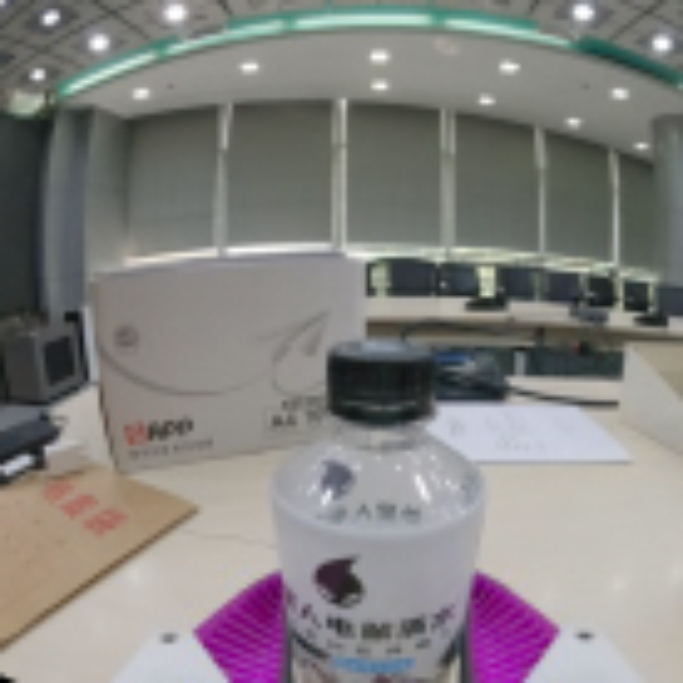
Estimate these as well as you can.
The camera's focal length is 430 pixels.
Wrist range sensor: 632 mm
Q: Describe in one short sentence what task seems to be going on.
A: The gripper seems to be picking up or holding a plastic bottle at a desk.
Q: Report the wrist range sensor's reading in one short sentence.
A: The wrist range sensor reads 632 mm.
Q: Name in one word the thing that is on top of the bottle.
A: Cap
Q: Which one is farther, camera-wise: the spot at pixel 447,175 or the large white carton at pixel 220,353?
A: The spot at pixel 447,175 is the farther one.
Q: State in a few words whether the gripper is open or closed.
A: Open around the bottle
